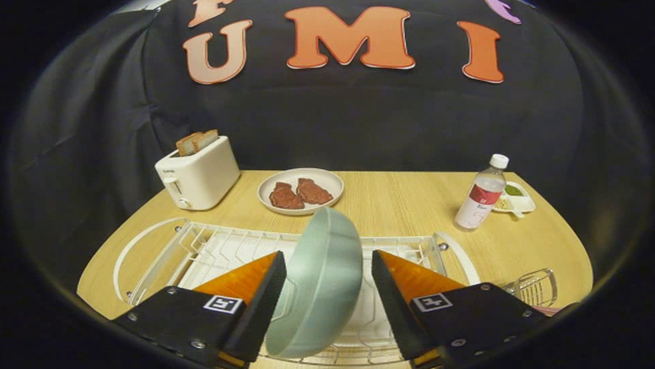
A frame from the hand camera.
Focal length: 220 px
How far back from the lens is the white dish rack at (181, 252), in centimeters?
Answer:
About 33.5 cm.
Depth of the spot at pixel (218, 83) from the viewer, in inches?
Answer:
Estimated at 22.6 in.
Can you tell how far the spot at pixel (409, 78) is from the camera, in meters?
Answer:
About 0.497 m.
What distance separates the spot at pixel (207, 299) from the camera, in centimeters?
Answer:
I'd say 7.0 cm.
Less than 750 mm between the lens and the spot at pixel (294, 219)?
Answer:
yes
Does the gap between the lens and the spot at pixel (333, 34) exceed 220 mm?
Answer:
yes
